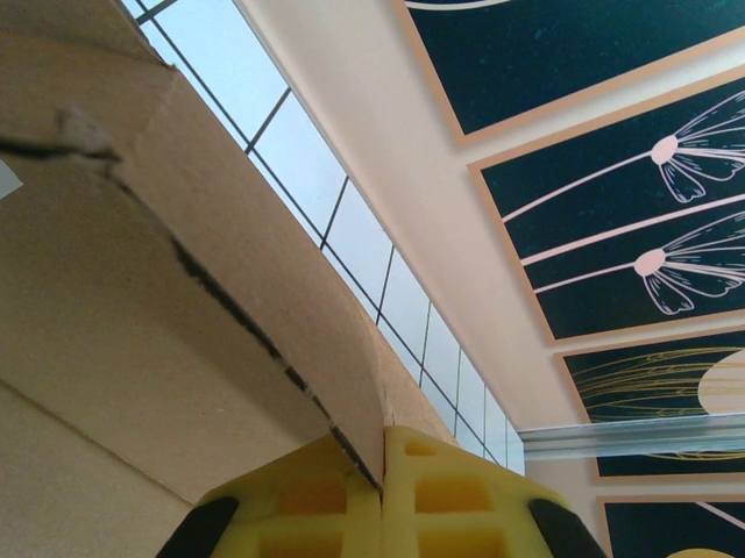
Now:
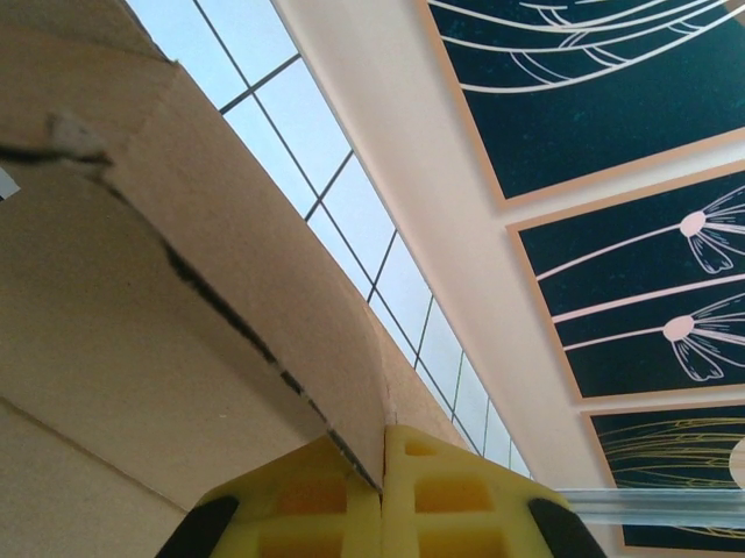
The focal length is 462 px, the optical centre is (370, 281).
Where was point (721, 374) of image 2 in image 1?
[691, 306]
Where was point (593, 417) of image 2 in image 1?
[566, 358]
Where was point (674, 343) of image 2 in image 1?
[645, 278]
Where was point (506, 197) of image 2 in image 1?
[465, 132]
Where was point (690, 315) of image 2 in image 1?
[662, 248]
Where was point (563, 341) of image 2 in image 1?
[534, 283]
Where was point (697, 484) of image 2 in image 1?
[667, 413]
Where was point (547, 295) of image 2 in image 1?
[515, 237]
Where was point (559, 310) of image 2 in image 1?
[528, 252]
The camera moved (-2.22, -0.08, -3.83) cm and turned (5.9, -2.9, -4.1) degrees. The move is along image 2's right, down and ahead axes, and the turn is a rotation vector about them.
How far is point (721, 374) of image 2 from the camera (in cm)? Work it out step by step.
In image 1: (691, 306)
Lens distortion: small
Corrected for the turn = (691, 306) rotated by (-5.9, 2.9, 4.1) degrees = (727, 381)
Shift in y = 381 − 374 = 7 px, too small to triangulate
Estimated depth ≈ 57.7 cm
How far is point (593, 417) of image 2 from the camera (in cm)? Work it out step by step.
In image 1: (566, 358)
Lens distortion: small
Corrected for the turn = (566, 358) rotated by (-5.9, 2.9, 4.1) degrees = (591, 426)
Shift in y = 426 − 417 = 9 px, too small to triangulate
Estimated depth ≈ 68.8 cm
